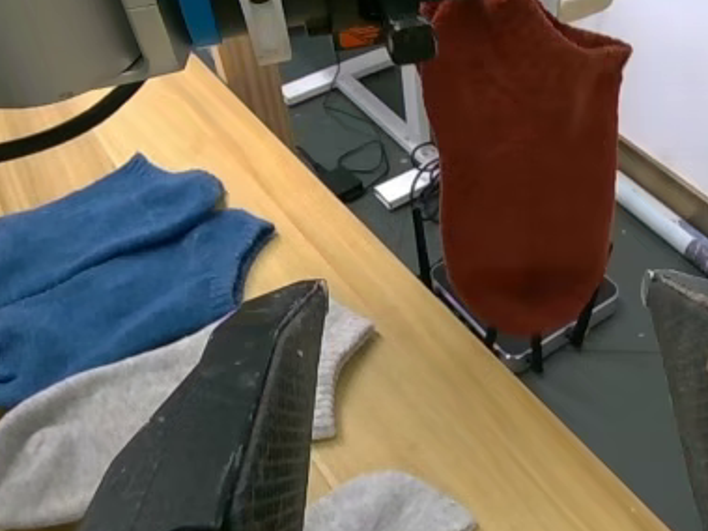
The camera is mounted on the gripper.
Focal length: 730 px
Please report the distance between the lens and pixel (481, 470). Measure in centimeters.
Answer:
35.0 centimeters
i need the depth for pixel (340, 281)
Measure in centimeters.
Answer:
44.3 centimeters
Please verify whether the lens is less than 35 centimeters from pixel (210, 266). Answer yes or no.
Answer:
no
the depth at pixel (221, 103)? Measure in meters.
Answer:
0.606 meters
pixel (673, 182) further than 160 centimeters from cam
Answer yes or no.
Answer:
no
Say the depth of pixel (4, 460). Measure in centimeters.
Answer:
38.1 centimeters
